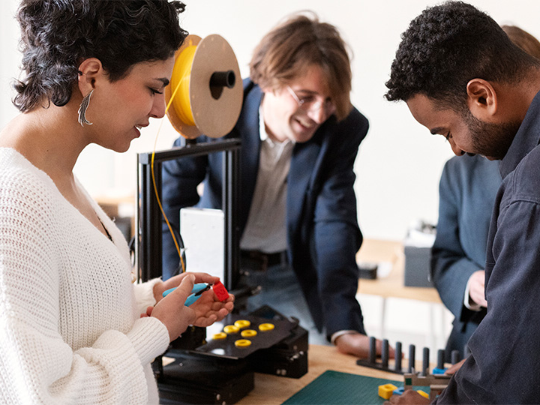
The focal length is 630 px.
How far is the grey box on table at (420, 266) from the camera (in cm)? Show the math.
Opposite edges: (418, 246), (418, 287)
Actual size ≈ 16.8 cm
Size in the image = 287 − 246 = 41 px
Distance from the camera = focal length × actual size / size in the image = 630 × 16.8 / 41 = 258.1 cm
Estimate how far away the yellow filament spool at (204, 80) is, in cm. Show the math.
Opposite edges: (211, 34), (211, 138)
Actual size ≈ 24.5 cm
Size in the image = 138 − 34 = 104 px
Distance from the camera = focal length × actual size / size in the image = 630 × 24.5 / 104 = 148.4 cm
